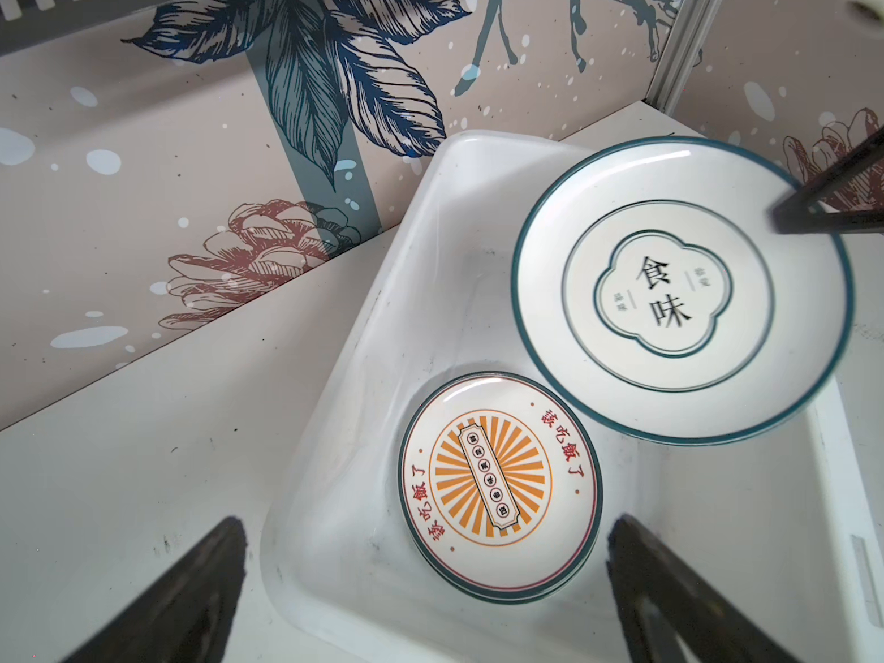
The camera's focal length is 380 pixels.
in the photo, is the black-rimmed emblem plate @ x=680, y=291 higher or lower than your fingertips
higher
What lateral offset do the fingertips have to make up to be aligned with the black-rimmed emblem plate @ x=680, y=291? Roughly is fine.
right 16 cm
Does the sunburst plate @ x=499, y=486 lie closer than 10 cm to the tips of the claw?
no
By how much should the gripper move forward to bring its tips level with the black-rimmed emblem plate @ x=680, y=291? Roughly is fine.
around 15 cm
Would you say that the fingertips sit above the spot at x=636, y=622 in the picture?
yes
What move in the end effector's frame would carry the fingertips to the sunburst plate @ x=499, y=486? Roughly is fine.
right 7 cm; down 20 cm; forward 18 cm
